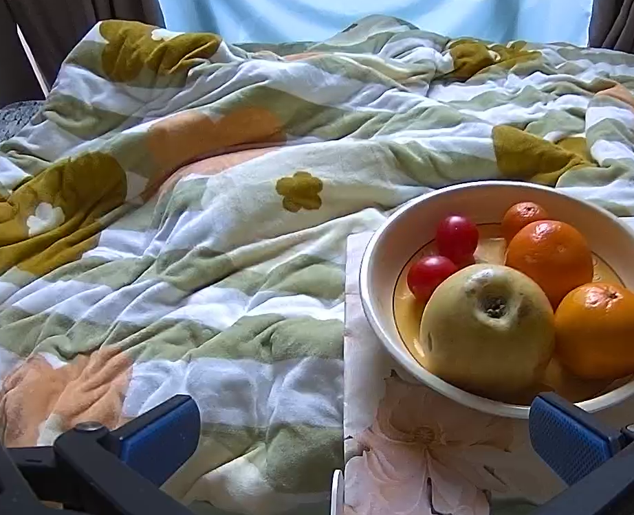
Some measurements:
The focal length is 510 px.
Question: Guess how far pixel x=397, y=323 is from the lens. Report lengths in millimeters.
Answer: 295 mm

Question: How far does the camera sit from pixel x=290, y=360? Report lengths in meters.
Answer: 0.500 m

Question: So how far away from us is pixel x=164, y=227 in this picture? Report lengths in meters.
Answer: 0.712 m

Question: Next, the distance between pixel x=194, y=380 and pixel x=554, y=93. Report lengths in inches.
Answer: 32.9 in

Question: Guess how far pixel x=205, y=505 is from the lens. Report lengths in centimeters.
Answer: 44.7 cm

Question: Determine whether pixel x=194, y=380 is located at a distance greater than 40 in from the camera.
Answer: No

